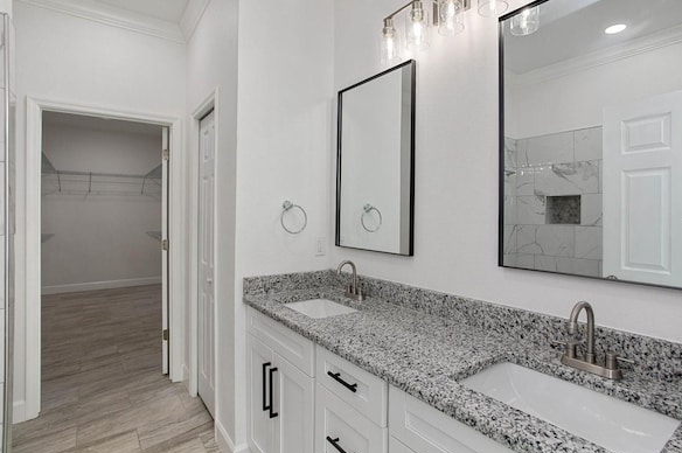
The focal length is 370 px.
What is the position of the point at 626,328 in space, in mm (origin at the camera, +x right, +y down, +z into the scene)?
(873, 312, 1108)

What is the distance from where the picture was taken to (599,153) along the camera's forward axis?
1.15m

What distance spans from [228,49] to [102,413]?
2.50 metres

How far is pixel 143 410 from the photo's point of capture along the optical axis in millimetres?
2618

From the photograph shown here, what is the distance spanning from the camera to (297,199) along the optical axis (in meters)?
2.24

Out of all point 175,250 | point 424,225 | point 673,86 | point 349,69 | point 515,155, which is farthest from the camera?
point 175,250

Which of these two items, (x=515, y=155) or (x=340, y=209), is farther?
(x=340, y=209)

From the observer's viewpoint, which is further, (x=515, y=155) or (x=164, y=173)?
(x=164, y=173)

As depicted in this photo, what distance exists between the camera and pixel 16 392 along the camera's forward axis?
2521 mm

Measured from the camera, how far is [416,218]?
1.82 m

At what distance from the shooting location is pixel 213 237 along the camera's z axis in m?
2.40

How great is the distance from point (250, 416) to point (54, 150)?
5.88m

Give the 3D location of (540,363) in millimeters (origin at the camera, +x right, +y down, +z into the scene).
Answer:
(616, 424, 1132)

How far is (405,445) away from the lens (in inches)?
41.4

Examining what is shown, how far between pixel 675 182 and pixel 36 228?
336cm

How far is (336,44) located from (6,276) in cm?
205

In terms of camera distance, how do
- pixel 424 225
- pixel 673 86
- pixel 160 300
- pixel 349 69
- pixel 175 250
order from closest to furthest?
1. pixel 673 86
2. pixel 424 225
3. pixel 349 69
4. pixel 175 250
5. pixel 160 300

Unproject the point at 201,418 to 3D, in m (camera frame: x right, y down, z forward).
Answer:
(-0.93, 1.28, 2.53)

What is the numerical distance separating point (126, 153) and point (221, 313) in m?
5.38

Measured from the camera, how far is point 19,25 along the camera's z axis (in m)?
2.51

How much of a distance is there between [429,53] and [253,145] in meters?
1.02

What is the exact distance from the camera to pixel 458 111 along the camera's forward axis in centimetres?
159

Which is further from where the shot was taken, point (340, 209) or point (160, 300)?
point (160, 300)
